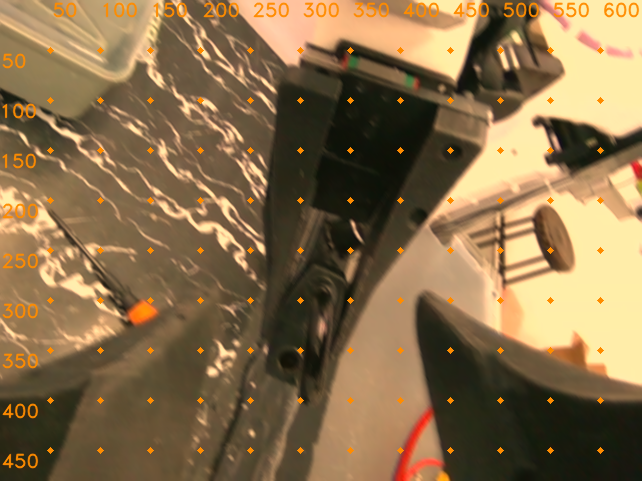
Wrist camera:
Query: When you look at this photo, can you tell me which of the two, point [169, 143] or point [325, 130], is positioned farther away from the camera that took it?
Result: point [169, 143]
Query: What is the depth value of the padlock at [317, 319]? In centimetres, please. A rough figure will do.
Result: 18
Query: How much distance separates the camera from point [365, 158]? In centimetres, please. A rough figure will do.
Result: 20
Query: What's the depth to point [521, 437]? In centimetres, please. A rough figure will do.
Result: 7
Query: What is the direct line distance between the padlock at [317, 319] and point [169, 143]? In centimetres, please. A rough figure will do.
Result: 42
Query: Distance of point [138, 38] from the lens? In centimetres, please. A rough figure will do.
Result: 37
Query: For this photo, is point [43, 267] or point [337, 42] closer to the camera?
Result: point [337, 42]
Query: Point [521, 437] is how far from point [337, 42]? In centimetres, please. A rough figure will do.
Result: 14
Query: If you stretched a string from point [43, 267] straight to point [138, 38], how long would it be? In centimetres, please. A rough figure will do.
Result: 22
